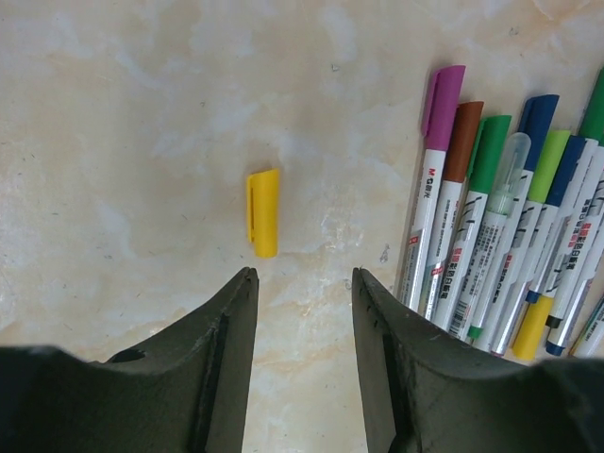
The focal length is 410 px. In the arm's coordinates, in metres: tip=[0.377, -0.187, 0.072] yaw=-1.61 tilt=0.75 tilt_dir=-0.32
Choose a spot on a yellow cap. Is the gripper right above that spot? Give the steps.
Yellow cap: at (262, 181)
Going straight down, the gripper lands at: (278, 251)
Offset right in the image ≈ -0.008 m
Offset up in the image ≈ 0.034 m
Image right, in the arm's axes = (cos(yaw), sin(yaw)) = (cos(-1.61), sin(-1.61)) = (-0.039, -0.999)
Image up, in the arm's axes = (-sin(yaw), cos(yaw)) = (0.999, -0.039)
Move = offset right × image right + offset up × image up = -0.008 × (-0.039, -0.999) + 0.034 × (0.999, -0.039) = (0.034, 0.007) m
Target = tip + move = (0.377, -0.187) + (0.034, 0.007) = (0.411, -0.180) m
Length of the move = √(0.034² + 0.007²) = 0.035 m
Lined up (within 0.02 m)? 0.035 ≥ 0.02, so no
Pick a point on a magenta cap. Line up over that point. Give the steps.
Magenta cap: at (448, 77)
Going straight down, the gripper lands at: (278, 251)
Offset right in the image ≈ 0.082 m
Offset up in the image ≈ 0.083 m
Image right, in the arm's axes = (cos(yaw), sin(yaw)) = (cos(-1.61), sin(-1.61)) = (-0.039, -0.999)
Image up, in the arm's axes = (-sin(yaw), cos(yaw)) = (0.999, -0.039)
Move = offset right × image right + offset up × image up = 0.082 × (-0.039, -0.999) + 0.083 × (0.999, -0.039) = (0.080, -0.085) m
Target = tip + move = (0.377, -0.187) + (0.080, -0.085) = (0.457, -0.272) m
Length of the move = √(0.080² + (-0.085)²) = 0.117 m
Lined up already (within 0.02 m)? 0.117 ≥ 0.02, so no
